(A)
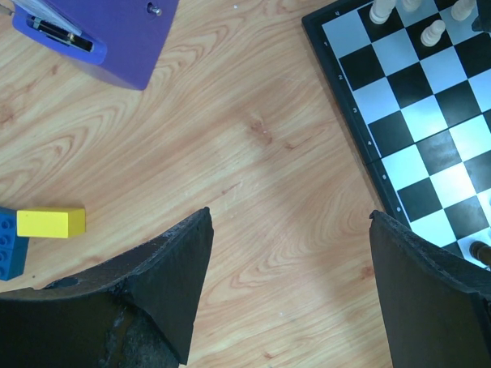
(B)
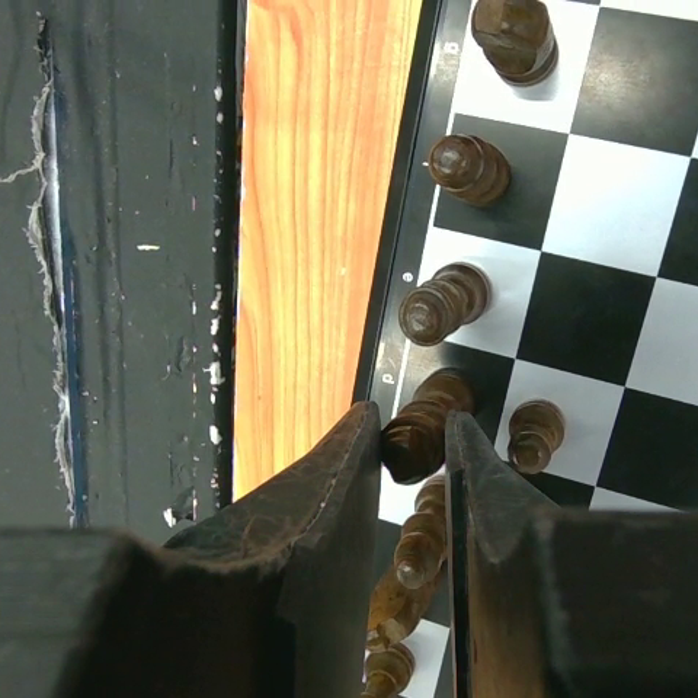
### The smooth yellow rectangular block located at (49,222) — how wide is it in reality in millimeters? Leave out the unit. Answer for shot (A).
28

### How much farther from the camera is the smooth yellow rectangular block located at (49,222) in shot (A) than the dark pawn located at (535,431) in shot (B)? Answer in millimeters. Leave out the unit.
149

